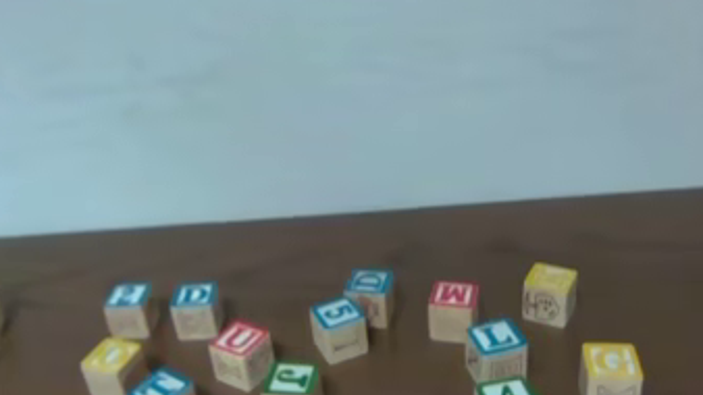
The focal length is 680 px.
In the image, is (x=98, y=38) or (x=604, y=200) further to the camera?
(x=604, y=200)

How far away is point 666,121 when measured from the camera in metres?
0.62

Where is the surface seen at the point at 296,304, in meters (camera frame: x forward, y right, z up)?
(0.524, -0.043, -0.084)

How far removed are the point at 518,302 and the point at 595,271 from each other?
0.08 m

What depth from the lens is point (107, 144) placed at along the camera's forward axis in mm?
636

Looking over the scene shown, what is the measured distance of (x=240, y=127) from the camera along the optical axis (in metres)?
0.63

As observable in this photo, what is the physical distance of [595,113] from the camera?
2.018ft

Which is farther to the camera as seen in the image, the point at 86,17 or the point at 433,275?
the point at 86,17

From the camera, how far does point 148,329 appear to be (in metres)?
0.50

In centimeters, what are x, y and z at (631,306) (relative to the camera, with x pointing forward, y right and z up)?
(48.4, 20.1, -7.9)

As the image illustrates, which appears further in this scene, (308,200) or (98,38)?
(308,200)

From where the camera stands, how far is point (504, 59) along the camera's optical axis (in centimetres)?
59.5

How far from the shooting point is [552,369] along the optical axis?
1.418 ft

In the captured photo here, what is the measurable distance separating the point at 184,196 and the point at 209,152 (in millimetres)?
54

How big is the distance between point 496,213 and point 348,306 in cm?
22.5

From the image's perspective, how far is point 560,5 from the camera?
0.57 m

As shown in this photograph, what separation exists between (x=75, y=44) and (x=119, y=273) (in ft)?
0.67

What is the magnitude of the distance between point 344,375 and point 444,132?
0.27 m

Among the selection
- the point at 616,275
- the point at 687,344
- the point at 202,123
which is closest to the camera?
the point at 687,344

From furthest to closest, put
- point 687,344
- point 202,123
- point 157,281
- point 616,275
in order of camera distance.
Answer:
point 202,123 > point 157,281 > point 616,275 > point 687,344

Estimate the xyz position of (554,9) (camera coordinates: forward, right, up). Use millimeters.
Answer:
(576, 171, 159)

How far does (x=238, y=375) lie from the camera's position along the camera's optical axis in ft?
1.43

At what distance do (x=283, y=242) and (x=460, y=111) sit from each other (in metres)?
0.20
